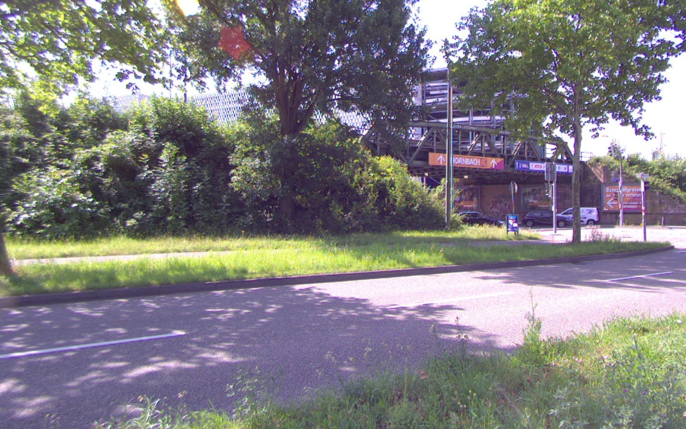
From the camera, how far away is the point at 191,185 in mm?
22039

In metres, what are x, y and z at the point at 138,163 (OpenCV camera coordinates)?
(-9.61, -2.33, 21.42)

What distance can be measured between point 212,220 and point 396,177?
1043 centimetres

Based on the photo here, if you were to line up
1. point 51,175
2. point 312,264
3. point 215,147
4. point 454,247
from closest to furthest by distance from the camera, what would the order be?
point 312,264, point 454,247, point 51,175, point 215,147

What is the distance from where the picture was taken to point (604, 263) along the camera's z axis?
12.4m

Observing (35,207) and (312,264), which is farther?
(35,207)

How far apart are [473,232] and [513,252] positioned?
9252mm

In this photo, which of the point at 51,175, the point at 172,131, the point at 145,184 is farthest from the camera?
the point at 172,131

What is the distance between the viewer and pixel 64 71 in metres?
12.1

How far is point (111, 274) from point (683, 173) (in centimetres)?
5420

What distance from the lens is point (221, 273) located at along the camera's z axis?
9.14 m

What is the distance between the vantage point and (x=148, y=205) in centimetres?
2039

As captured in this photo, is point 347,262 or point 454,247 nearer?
point 347,262

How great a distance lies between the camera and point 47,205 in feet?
59.9

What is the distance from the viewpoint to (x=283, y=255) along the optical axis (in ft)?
35.8

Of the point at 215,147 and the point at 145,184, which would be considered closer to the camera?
the point at 145,184

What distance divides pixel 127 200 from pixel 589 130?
2176 centimetres

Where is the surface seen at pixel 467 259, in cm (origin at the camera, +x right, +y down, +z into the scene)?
(347, 120, 1231)

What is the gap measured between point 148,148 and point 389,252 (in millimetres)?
16093

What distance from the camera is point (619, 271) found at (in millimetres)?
10717

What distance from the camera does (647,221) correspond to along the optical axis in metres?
38.1

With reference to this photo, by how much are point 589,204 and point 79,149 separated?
136ft

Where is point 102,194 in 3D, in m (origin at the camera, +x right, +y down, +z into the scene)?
(-10.67, -0.89, 20.30)
